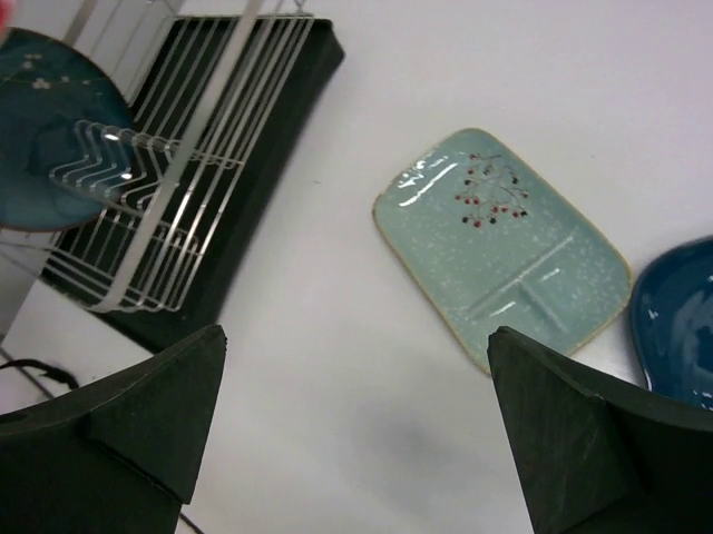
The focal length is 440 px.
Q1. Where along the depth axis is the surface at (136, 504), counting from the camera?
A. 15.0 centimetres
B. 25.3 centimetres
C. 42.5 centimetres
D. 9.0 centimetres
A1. D

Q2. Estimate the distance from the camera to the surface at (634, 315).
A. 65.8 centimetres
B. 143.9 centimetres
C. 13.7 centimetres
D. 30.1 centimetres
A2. D

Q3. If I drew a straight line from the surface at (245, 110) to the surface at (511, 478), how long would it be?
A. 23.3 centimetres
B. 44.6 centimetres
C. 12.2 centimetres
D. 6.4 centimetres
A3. B

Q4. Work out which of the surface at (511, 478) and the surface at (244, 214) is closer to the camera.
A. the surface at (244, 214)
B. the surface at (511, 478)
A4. B

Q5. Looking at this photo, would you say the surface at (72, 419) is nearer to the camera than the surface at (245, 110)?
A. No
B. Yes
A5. B

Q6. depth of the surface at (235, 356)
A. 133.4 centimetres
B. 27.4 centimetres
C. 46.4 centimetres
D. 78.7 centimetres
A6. C

